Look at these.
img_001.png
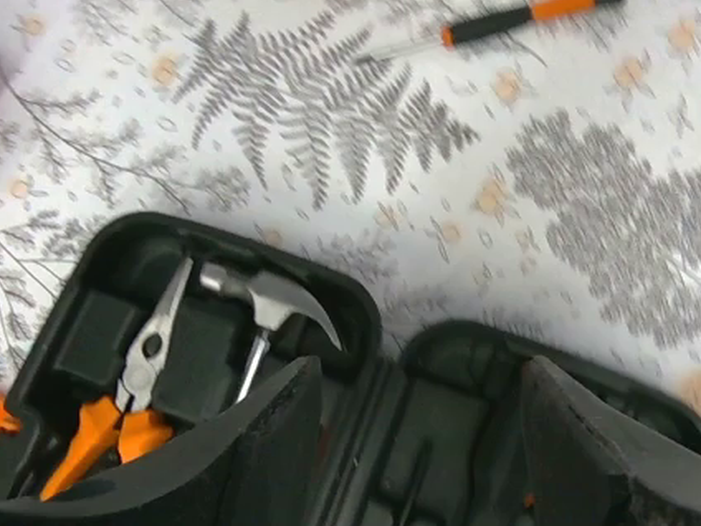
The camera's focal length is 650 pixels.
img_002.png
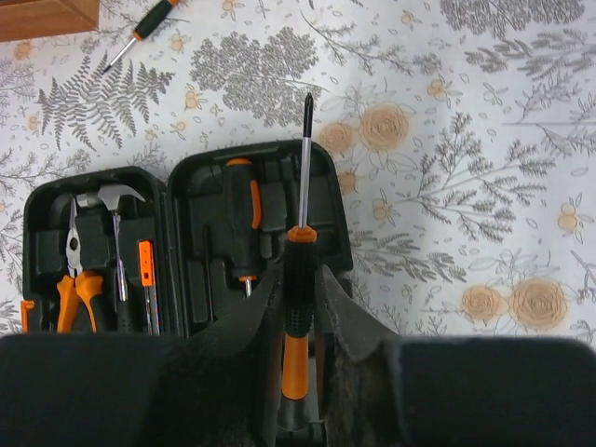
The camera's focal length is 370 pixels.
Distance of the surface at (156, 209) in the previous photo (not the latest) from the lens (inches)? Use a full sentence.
From where the picture was taken, the surface at (156, 209) in the previous photo (not the latest) is about 13.4 in away.
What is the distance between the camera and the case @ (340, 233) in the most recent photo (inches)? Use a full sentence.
The case @ (340, 233) in the most recent photo is at a depth of 10.9 in.
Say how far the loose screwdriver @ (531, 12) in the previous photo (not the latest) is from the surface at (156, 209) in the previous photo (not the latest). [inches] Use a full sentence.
The actual distance between the loose screwdriver @ (531, 12) in the previous photo (not the latest) and the surface at (156, 209) in the previous photo (not the latest) is close to 8.4 in.
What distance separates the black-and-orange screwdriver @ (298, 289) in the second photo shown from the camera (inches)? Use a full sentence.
The distance between the lens and the black-and-orange screwdriver @ (298, 289) in the second photo shown is 5.7 in.
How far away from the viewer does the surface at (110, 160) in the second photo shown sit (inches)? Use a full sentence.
The surface at (110, 160) in the second photo shown appears at a camera distance of 14.1 in.
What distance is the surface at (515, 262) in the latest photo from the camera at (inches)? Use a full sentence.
Looking through the camera, the surface at (515, 262) in the latest photo is about 11.0 in away.
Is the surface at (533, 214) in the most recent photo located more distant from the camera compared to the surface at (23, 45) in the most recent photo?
Nope.
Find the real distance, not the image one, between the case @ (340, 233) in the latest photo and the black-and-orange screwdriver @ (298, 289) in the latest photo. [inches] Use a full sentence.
The estimated distance from the black-and-orange screwdriver @ (298, 289) in the latest photo to the case @ (340, 233) in the latest photo is 5.4 in.
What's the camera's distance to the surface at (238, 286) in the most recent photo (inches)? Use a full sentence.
The camera's distance to the surface at (238, 286) in the most recent photo comes out to 11.9 in.
